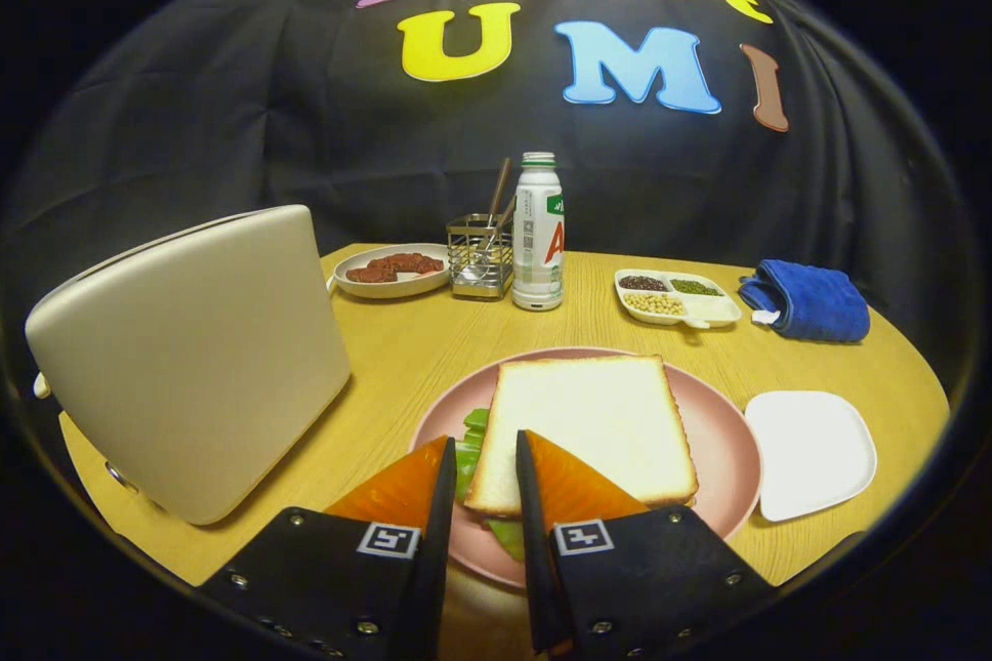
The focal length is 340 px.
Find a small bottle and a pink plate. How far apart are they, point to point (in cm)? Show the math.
Small bottle: pixel (537, 214), depth: about 34.3 cm
Pink plate: pixel (724, 450), depth: about 15.4 cm
Gap in the image plane: about 23.6 cm
Depth gap = 34.3 - 15.4 = 18.9 cm
Straight-line distance = sqrt(gap in the image plane^2 + depth gap^2) = sqrt(23.6^2 + 18.9^2) = 30.2 cm
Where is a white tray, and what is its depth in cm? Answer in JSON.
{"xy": [710, 308], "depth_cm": 34.4}
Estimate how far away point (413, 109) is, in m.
0.649
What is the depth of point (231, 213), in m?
0.685
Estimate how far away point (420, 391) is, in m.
0.262
